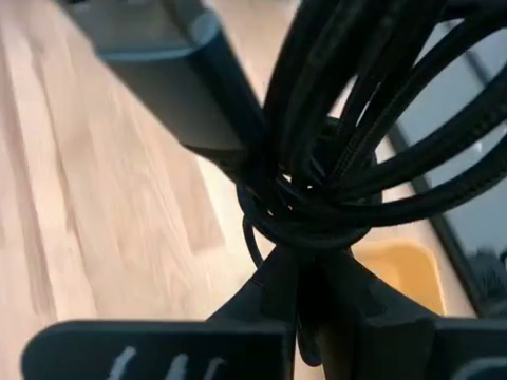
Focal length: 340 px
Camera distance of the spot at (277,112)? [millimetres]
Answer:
69 mm
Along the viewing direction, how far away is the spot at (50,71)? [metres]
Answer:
0.568 m
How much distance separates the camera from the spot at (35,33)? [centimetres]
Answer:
59.1 cm
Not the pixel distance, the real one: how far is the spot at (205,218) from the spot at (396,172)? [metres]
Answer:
0.445 m
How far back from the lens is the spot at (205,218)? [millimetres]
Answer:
500 mm
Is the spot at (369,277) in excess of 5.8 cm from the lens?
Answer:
yes
